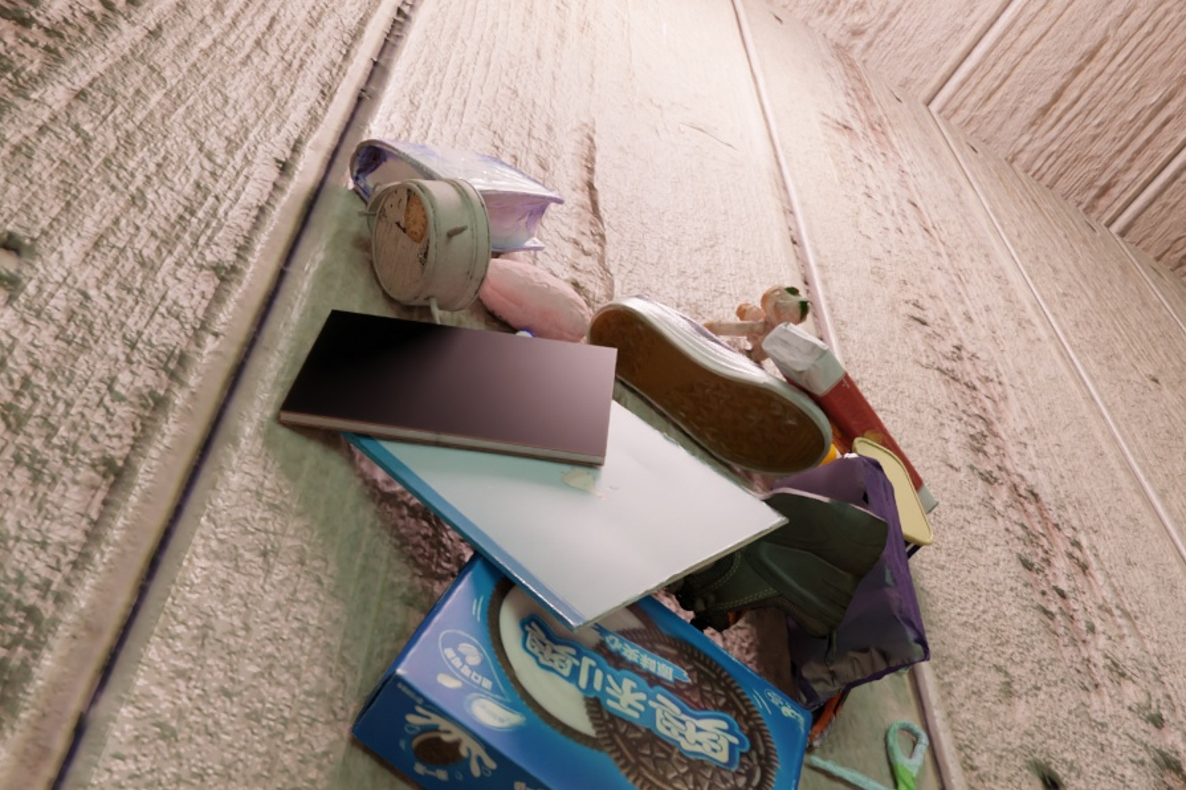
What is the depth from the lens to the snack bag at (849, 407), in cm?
109.3
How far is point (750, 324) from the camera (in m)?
1.17
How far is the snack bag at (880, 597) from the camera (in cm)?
89.1
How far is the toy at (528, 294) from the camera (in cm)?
103.5
